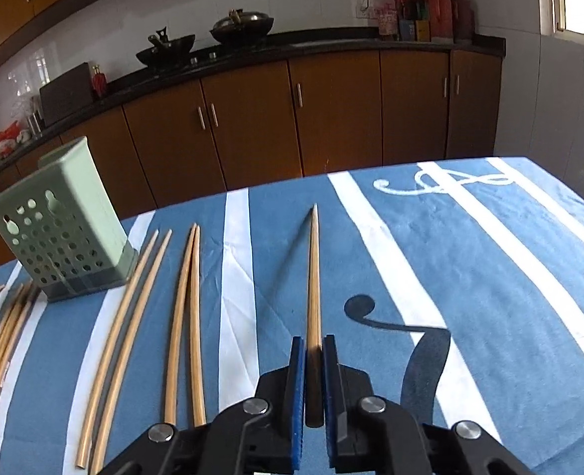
Comparing how far the spot at pixel (492, 79) and the spot at pixel (496, 367) are from the camera, the farther is the spot at pixel (492, 79).
Between the spot at pixel (536, 217) and the spot at pixel (249, 35), the one that lies farther from the camera is the spot at pixel (249, 35).
Comparing the spot at pixel (404, 106) and the spot at pixel (161, 276), the smaller distance from the camera belongs to the spot at pixel (161, 276).
The distance of the spot at pixel (536, 217) from the spot at pixel (249, 35) is about 146.5 cm.
